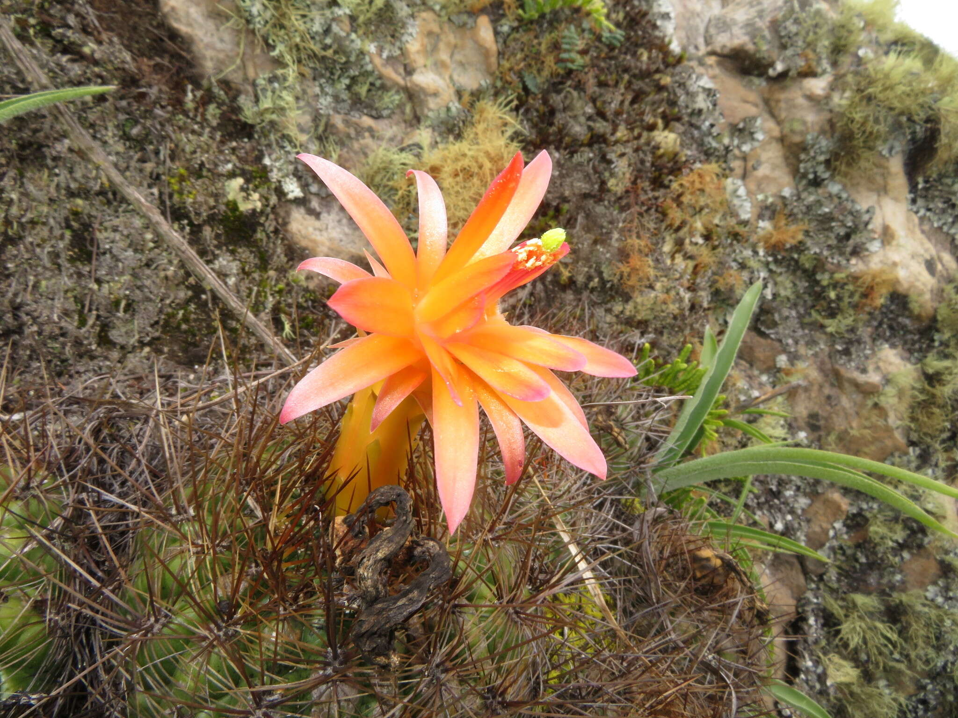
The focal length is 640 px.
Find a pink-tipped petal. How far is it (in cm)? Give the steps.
Position in the image: (455, 450)
Opposite edges: (455, 530), (461, 377)
Size in the image = √((461 − 455)² + (530 − 377)²) = 153 px
Actual size ≈ 2.8 cm
Depth = focal length × actual size ÷ size in the image = 640 × 2.8 ÷ 153 = 11.7 cm
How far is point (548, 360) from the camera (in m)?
0.129
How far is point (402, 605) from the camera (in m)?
0.121
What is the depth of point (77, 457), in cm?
15.7
